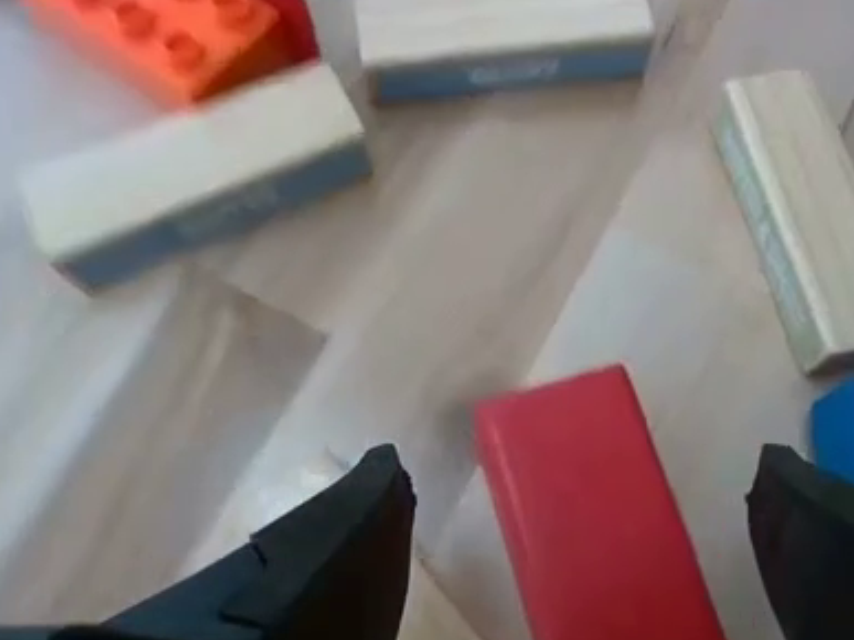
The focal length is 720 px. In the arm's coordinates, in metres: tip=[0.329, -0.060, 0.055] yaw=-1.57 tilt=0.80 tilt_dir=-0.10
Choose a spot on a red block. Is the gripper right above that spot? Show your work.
Red block: at (599, 552)
Where the gripper would land: (564, 507)
Gap right in the picture ≈ 0.006 m
Gap up in the picture ≈ -0.007 m
Picture right, in the arm's axes = (cos(yaw), sin(yaw)) = (cos(-1.57), sin(-1.57)) = (0.001, -1.000)
Picture up, in the arm's axes = (-sin(yaw), cos(yaw)) = (1.000, 0.001)
Move = gap right × picture right + gap up × picture up = 0.006 × (0.001, -1.000) + (-0.007) × (1.000, 0.001) = (-0.007, -0.006) m
New position = tip + move = (0.329, -0.060) + (-0.007, -0.006) = (0.322, -0.066) m
Distance to move = √((-0.007)² + (-0.006)²) = 0.009 m
Lined up (within 0.02 m)? 0.009 < 0.02, so yes
